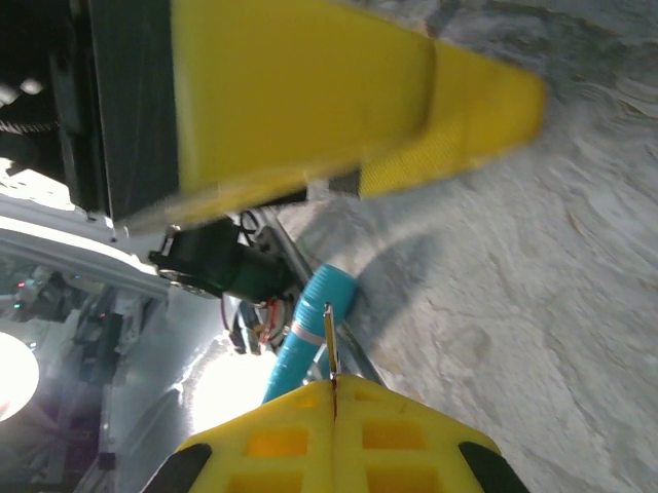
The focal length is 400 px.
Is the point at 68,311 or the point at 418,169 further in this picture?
the point at 68,311

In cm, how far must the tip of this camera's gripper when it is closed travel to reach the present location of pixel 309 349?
28.4

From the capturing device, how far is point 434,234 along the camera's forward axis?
34.5 centimetres

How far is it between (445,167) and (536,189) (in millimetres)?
210

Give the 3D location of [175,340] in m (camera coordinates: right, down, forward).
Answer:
(-0.261, 0.157, 0.672)

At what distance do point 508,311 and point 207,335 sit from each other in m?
0.45

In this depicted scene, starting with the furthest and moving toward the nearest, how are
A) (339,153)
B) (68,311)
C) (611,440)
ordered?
(68,311) > (611,440) > (339,153)

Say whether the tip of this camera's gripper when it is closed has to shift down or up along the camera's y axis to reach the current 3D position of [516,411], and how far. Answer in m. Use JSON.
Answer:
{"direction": "down", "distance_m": 0.066}

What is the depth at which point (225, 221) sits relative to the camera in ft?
1.39

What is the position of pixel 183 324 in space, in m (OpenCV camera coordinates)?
(-0.247, 0.130, 0.672)

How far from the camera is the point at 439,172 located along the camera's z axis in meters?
0.12

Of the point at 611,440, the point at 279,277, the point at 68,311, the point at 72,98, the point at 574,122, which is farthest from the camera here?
the point at 68,311

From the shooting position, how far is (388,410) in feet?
0.24

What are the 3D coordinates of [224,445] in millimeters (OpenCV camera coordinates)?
(-17, 32, 63)

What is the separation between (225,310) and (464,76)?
515 millimetres

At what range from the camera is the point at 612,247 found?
0.24 meters

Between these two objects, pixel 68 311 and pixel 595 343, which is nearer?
pixel 595 343

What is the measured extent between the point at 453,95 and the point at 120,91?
0.08m

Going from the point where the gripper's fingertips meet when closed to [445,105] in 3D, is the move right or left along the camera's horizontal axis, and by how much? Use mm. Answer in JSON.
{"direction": "right", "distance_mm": 30}

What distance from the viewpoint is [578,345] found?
233 mm

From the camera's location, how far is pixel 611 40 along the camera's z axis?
0.29 meters

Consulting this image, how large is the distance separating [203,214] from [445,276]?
26.5cm

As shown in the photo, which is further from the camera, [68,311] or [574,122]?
[68,311]

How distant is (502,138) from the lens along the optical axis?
0.336 feet

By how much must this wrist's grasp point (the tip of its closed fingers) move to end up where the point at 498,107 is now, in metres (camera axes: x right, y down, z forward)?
(0.041, -0.071, 0.008)

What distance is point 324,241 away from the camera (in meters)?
0.46

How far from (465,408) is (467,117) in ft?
0.73
